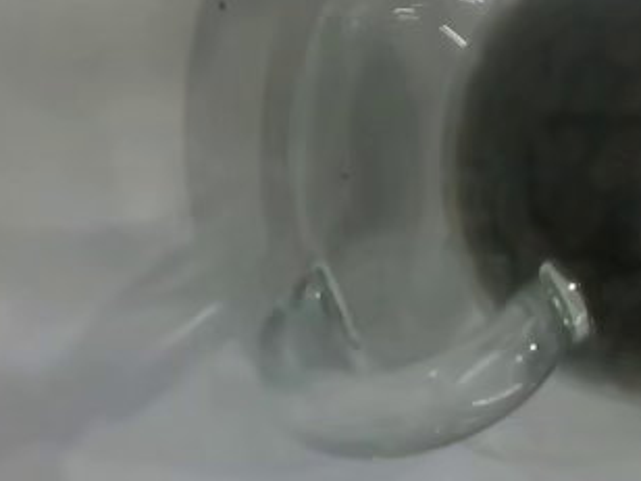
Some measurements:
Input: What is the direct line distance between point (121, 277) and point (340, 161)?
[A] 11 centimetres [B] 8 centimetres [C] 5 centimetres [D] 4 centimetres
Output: [C] 5 centimetres
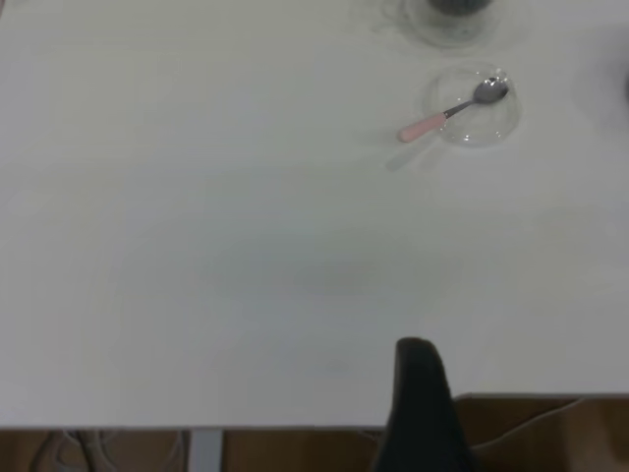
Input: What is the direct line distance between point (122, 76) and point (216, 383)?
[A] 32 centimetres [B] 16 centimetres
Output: [A] 32 centimetres
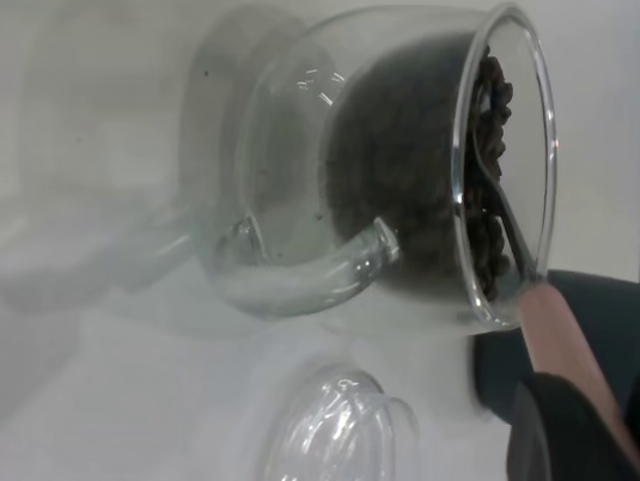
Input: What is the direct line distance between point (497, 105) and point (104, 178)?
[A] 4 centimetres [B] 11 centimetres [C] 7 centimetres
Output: [B] 11 centimetres
